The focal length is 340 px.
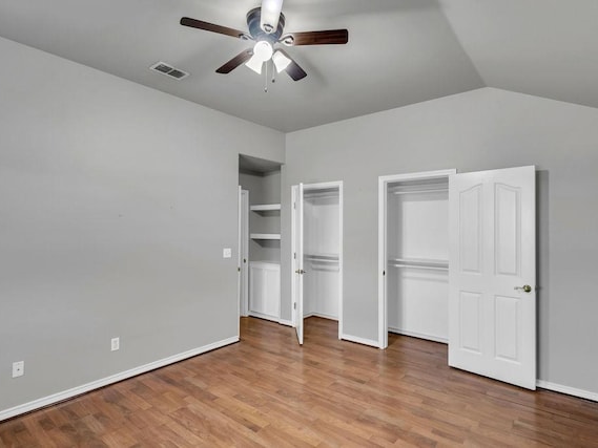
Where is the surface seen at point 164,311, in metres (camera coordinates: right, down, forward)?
(-1.45, 0.94, 3.64)

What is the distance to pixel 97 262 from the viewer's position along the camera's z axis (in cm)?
313

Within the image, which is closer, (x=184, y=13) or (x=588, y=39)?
(x=588, y=39)

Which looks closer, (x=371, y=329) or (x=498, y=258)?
(x=498, y=258)

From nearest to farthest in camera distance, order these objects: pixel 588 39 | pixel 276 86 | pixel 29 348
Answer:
pixel 588 39, pixel 29 348, pixel 276 86

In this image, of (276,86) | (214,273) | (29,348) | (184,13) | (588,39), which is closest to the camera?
(588,39)

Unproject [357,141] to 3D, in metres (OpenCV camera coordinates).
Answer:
(0.77, -1.09, 4.38)

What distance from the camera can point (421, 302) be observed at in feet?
14.9

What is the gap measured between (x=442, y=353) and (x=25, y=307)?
4.19 metres

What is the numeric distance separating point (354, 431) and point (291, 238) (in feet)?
9.58

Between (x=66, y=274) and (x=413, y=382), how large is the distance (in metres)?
3.32

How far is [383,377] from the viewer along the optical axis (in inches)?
132

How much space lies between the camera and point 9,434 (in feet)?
8.01

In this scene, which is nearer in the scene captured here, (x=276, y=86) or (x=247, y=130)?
(x=276, y=86)

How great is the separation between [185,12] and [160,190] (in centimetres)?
188

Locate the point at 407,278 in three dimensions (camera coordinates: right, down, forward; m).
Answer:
(1.52, 0.77, 4.68)

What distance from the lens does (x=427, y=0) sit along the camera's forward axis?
6.58ft

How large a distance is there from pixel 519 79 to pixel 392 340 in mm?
3284

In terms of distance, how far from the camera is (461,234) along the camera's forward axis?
347cm

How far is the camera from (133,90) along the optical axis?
340 cm

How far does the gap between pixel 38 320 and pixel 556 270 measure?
452 centimetres

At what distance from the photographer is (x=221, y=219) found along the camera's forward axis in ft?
13.9

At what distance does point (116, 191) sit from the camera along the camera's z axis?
10.7 feet
